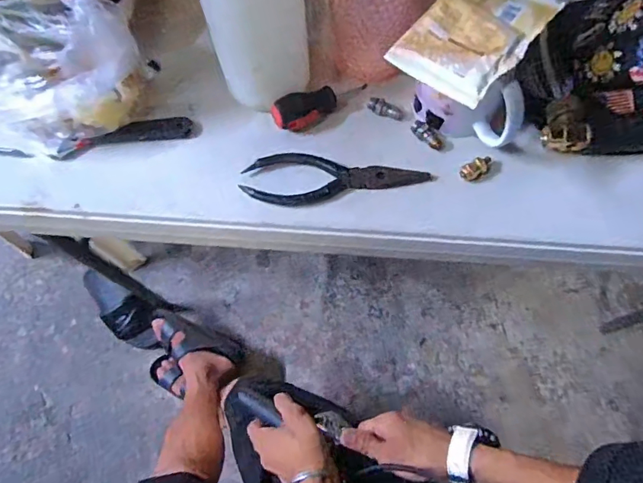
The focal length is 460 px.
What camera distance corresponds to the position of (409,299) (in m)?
1.111

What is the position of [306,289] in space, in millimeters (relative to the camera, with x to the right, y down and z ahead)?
(-36, 117, 1129)

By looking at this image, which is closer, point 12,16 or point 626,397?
point 12,16

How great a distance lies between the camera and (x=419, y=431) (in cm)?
49.2

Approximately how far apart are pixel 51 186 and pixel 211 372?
613 mm

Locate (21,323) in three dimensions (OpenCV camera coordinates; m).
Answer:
(-0.723, 0.198, 1.118)

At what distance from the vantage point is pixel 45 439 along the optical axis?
1.054 meters

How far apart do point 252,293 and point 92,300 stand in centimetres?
38.7

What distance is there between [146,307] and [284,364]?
35.8 cm

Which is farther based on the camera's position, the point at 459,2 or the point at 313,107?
the point at 313,107

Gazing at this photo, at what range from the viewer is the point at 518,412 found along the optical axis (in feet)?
3.338

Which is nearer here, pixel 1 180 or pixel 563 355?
pixel 1 180

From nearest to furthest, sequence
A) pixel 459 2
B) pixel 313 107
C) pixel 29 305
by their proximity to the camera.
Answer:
pixel 459 2 → pixel 313 107 → pixel 29 305

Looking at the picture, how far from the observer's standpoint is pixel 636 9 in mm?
394

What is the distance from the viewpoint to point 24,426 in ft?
3.490

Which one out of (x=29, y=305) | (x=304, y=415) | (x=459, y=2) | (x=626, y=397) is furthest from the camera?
(x=29, y=305)

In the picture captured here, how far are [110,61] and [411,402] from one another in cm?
90.7

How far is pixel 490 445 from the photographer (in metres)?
0.461

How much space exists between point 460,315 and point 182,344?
0.637 m

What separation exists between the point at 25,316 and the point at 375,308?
848mm

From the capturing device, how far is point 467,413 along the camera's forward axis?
1025mm

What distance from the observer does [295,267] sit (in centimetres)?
114.5

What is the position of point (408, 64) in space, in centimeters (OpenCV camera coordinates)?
(6.6, -13.5, 35.3)
